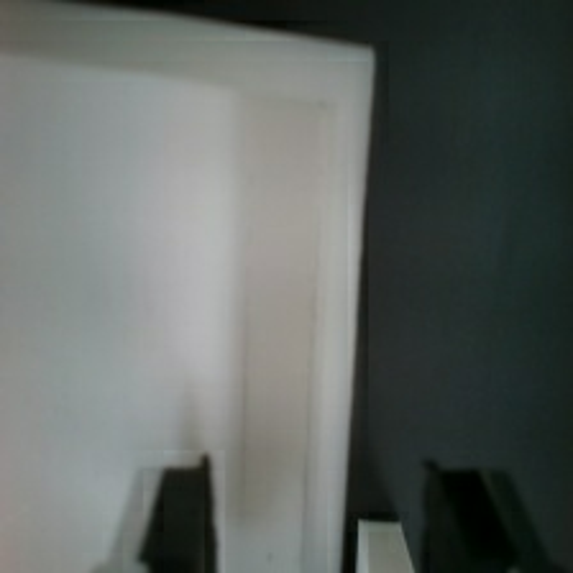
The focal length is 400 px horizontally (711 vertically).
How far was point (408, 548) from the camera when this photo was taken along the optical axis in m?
0.198

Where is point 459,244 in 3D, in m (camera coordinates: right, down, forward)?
(0.075, -0.009, 0.180)

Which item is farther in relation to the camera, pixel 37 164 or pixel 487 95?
pixel 487 95

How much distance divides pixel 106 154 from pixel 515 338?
0.583 feet

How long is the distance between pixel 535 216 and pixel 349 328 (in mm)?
88

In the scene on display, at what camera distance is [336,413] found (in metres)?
0.178

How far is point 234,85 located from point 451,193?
100mm

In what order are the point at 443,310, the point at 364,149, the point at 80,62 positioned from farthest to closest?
1. the point at 443,310
2. the point at 364,149
3. the point at 80,62

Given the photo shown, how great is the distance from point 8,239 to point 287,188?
0.095 meters

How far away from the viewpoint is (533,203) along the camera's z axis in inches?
7.04

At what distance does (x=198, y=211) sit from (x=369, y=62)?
0.080 m

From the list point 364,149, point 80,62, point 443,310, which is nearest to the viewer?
point 80,62

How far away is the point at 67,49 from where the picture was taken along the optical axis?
0.131 metres

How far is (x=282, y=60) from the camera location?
13.5cm

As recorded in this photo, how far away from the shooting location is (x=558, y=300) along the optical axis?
0.186 meters

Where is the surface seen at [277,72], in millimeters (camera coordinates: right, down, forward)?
(-4, -39, 134)

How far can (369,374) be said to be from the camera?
18.7 cm

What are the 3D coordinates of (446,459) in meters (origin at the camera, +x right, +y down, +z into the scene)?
(0.075, 0.048, 0.195)

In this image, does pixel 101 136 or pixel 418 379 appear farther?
pixel 418 379

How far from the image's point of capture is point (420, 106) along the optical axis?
0.171 m

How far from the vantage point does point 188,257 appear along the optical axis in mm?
141

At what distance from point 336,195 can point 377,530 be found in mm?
101
